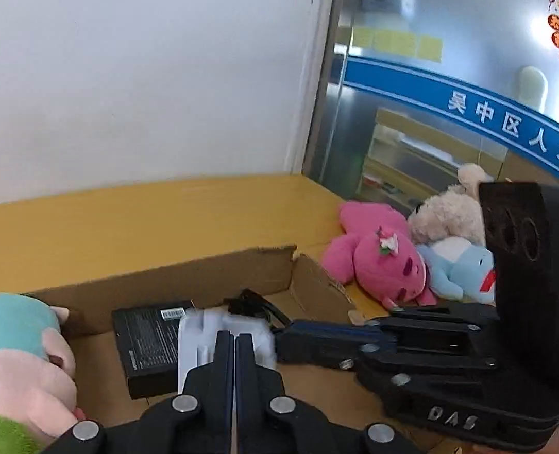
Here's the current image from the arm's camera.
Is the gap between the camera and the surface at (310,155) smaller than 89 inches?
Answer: Yes.
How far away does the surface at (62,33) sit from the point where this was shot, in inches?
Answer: 18
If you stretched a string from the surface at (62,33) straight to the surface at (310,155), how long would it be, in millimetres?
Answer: 811
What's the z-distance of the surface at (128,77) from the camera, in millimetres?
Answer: 619
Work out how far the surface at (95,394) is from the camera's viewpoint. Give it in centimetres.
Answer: 25
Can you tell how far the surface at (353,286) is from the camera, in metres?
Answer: 0.54
